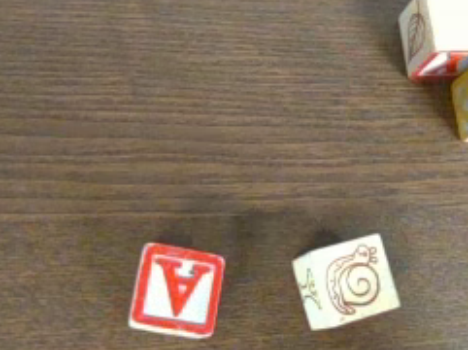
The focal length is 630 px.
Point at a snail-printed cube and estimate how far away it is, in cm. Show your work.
Position in the image: (346, 284)
Edges: (302, 295), (390, 269)
Size in the image = sqrt((390 - 302)**2 + (295 - 269)**2) = 92 px
Real size ~ 3.6 cm
Depth = focal length * real size / size in the image = 630 * 3.6 / 92 = 24.7 cm
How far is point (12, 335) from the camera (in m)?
0.240
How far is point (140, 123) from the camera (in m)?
0.265
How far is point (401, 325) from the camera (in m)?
0.280
